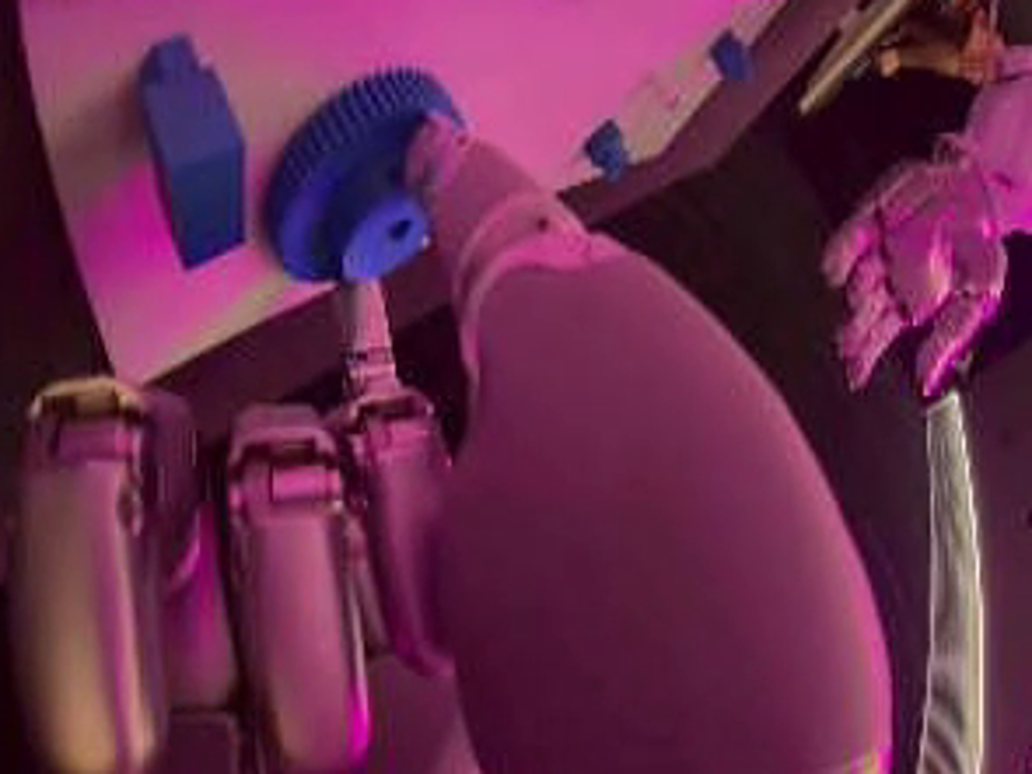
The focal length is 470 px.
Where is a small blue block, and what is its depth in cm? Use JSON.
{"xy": [194, 148], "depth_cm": 5.7}
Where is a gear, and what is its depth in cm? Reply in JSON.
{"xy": [355, 173], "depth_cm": 11.0}
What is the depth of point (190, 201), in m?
0.06
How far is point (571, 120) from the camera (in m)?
0.21
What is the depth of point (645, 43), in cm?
19.2
